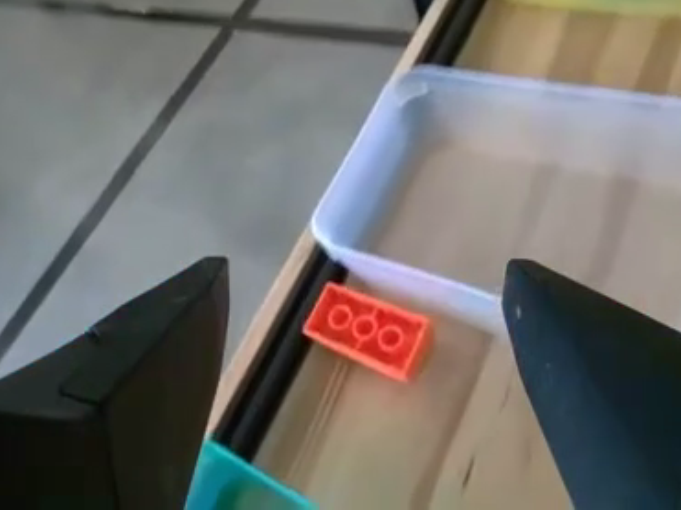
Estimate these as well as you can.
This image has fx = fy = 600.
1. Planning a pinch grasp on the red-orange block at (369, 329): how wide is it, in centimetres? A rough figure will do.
roughly 3 centimetres
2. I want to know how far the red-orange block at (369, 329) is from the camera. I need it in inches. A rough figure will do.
I'd say 13 inches.
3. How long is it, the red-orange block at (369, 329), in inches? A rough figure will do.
I'd say 3 inches.
